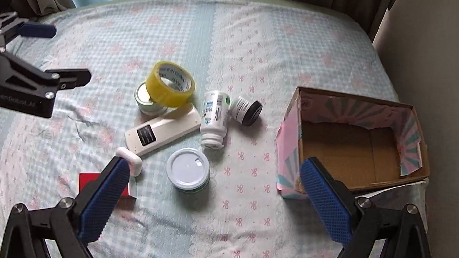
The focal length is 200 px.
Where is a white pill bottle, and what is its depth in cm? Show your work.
Pixel: (214, 121)
Opposite edges: (211, 148), (218, 90)
Apparent span = √((218 - 211)² + (148 - 90)²) = 58 px
Real span ≈ 11.0 cm
Distance = focal length × real span / apparent span = 200 × 11.0 / 58 = 37.9 cm
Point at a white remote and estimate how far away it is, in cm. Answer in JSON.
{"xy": [159, 131], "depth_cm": 37.8}
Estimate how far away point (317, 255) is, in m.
0.243
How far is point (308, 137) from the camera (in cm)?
37.2
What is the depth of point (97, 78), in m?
0.471
